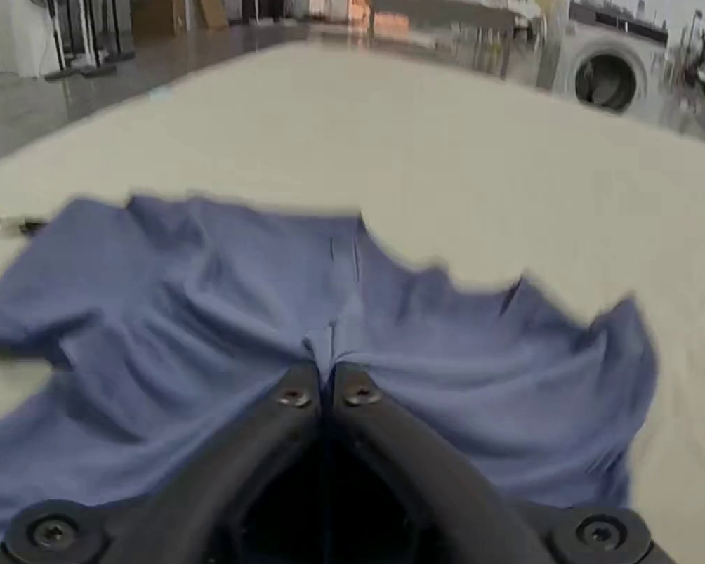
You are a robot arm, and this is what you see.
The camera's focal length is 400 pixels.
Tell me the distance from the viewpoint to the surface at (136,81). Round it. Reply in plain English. 8 ft, roughly.
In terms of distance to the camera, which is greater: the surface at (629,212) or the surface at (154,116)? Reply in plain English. My answer is the surface at (154,116).
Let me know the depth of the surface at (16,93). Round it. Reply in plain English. It's roughly 8 ft from the lens.
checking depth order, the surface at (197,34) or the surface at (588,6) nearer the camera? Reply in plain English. It looks like the surface at (588,6) is nearer.
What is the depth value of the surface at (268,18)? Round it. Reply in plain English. Estimated at 16 ft.
